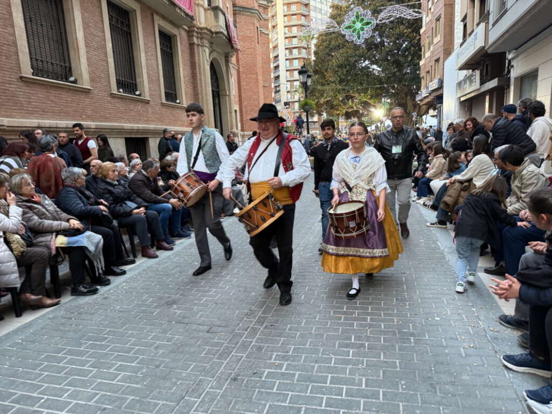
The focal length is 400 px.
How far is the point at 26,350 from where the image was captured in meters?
3.50

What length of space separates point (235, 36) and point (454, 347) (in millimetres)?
22902

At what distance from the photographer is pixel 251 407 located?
8.66ft

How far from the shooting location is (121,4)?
12992 millimetres

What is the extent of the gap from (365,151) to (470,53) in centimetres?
1628

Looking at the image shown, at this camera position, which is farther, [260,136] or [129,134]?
[129,134]

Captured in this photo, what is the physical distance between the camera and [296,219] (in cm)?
873

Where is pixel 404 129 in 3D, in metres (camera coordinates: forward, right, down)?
(6.19, 2.01, -1.21)

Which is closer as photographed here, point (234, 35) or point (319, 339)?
point (319, 339)

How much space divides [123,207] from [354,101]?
38769mm

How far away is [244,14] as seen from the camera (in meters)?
28.4

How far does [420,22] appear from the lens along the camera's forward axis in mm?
35500

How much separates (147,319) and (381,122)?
4554cm

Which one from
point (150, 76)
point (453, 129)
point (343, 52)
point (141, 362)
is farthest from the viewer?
point (343, 52)

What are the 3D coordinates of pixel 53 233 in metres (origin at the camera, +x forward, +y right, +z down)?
(4.62, -2.59, 0.31)

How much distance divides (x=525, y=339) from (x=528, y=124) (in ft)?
19.0

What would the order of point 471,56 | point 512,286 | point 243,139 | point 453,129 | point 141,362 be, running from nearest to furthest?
1. point 512,286
2. point 141,362
3. point 453,129
4. point 471,56
5. point 243,139

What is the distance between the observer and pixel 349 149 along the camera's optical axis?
4770 millimetres

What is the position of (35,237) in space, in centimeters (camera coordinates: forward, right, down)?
(452, -274, 35)

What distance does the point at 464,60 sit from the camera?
1880 centimetres

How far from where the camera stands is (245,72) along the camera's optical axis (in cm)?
3012

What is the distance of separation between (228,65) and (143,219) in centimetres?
1958

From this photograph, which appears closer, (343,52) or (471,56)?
(471,56)
